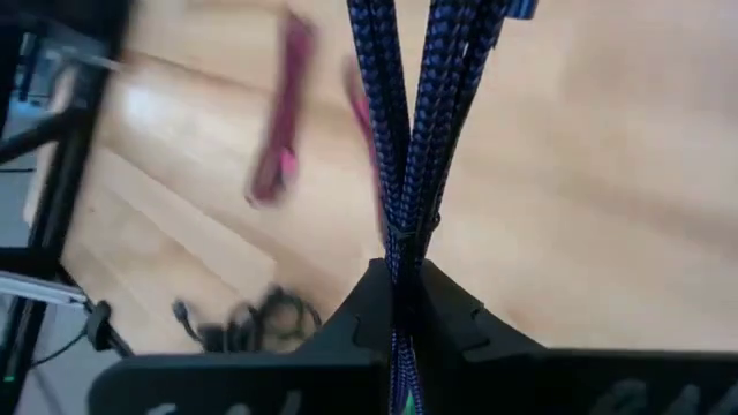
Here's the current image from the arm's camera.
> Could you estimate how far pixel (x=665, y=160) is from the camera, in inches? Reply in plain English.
The camera sees pixel (x=665, y=160) at a depth of 7.2 inches.
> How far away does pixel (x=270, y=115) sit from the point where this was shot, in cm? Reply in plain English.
The depth of pixel (x=270, y=115) is 34.4 centimetres.
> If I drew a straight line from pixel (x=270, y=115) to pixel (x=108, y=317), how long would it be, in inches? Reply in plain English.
Taking depth into account, pixel (x=270, y=115) and pixel (x=108, y=317) are 13.8 inches apart.
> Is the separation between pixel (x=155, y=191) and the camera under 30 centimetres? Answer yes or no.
No.
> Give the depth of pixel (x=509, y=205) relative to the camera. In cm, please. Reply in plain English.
The camera is separated from pixel (x=509, y=205) by 22.3 centimetres.
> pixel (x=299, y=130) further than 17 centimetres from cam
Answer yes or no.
Yes.
